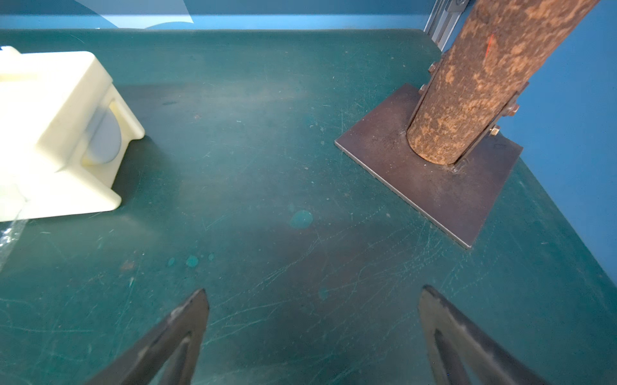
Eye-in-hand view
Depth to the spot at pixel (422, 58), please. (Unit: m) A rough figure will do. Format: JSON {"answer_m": 0.35}
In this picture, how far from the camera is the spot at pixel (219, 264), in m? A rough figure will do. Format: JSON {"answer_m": 0.16}
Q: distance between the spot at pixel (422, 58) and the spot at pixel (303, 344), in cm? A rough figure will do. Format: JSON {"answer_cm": 40}
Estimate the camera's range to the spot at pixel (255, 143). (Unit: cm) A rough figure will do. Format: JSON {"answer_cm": 23}
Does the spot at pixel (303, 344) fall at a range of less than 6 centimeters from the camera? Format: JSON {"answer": false}
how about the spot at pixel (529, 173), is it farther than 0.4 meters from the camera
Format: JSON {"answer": false}
